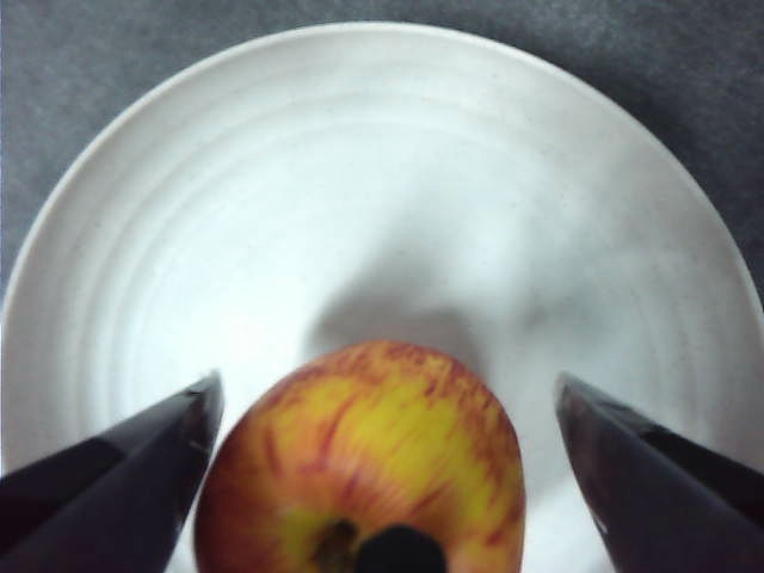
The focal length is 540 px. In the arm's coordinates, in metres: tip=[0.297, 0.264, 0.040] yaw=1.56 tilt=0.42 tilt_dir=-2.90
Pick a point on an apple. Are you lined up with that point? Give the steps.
Apple: at (369, 467)
Spot straight below the gripper: (391, 388)
Error right in the picture ≈ 0.000 m
Error up in the picture ≈ -0.007 m
Picture right, in the arm's axes = (cos(yaw), sin(yaw)) = (cos(1.56), sin(1.56)) = (0.011, 1.000)
Picture up, in the arm's axes = (-sin(yaw), cos(yaw)) = (-1.000, 0.011)
Move = error right * picture right + error up * picture up = 0.000 * (0.011, 1.000) + (-0.007) * (-1.000, 0.011) = (0.007, 0.000) m
Target = tip + move = (0.297, 0.264) + (0.007, 0.000) = (0.304, 0.264) m
Length of the move = sqrt(0.007^2 + 0.000^2) = 0.007 m
Lined up (within 0.02 m)? 0.007 < 0.02, so yes
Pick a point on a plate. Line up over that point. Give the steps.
Plate: at (382, 215)
Spot straight below the gripper: (391, 388)
Error right in the picture ≈ -0.007 m
Error up in the picture ≈ 0.047 m
Picture right, in the arm's axes = (cos(yaw), sin(yaw)) = (cos(1.56), sin(1.56)) = (0.011, 1.000)
Picture up, in the arm's axes = (-sin(yaw), cos(yaw)) = (-1.000, 0.011)
Move = error right * picture right + error up * picture up = -0.007 * (0.011, 1.000) + 0.047 * (-1.000, 0.011) = (-0.047, -0.006) m
Target = tip + move = (0.297, 0.264) + (-0.047, -0.006) = (0.250, 0.258) m
Length of the move = sqrt((-0.047)^2 + (-0.006)^2) = 0.047 m
Lined up before the move (within 0.02 m)? 0.047 >= 0.02, so no
